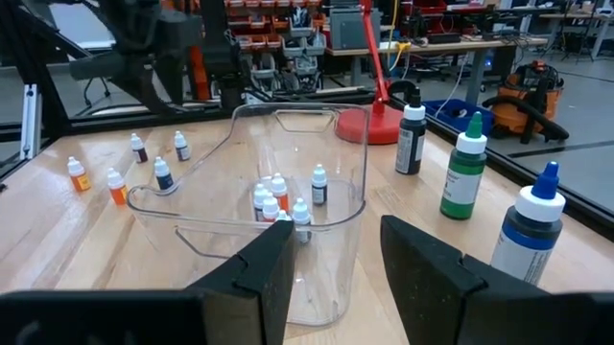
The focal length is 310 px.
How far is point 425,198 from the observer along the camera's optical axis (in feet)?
1.284

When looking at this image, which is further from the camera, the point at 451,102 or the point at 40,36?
the point at 451,102

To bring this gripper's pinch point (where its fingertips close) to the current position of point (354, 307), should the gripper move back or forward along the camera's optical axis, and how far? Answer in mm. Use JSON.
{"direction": "forward", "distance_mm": 145}

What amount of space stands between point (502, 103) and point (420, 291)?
108.95 inches

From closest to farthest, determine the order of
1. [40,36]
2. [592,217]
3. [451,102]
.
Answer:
1. [592,217]
2. [40,36]
3. [451,102]

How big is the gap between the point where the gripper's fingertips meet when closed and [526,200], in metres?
0.184

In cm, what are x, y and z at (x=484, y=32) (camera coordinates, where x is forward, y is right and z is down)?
(278.7, 160.8, -128.9)

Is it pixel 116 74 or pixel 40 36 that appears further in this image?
pixel 40 36

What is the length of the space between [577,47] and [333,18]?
3.954 metres

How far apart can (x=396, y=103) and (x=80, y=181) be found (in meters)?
0.623

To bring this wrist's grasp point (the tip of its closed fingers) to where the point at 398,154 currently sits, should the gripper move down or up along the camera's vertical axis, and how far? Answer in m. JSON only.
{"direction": "up", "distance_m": 0.046}

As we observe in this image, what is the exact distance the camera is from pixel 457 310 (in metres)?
0.062

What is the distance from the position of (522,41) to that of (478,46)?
1.303 feet

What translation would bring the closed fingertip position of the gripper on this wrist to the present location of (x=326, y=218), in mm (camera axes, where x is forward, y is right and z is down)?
(255, 12, 33)

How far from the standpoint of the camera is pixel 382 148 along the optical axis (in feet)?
1.758

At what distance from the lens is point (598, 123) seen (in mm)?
2441

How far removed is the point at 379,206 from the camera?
381 mm

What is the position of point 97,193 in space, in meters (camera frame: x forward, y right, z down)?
(0.434, -0.297, 0.027)

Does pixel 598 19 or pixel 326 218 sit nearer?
pixel 326 218

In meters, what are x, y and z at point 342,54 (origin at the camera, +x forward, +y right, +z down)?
(2.156, 0.246, -0.836)

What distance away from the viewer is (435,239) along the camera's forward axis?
8.4cm

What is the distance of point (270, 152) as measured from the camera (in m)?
0.433

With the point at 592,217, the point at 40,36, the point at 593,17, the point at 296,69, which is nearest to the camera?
the point at 592,217

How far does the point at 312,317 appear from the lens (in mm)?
237

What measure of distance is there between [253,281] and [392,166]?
1.441 ft

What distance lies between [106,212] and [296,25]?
2102mm

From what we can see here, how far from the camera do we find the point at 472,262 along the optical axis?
7.0cm
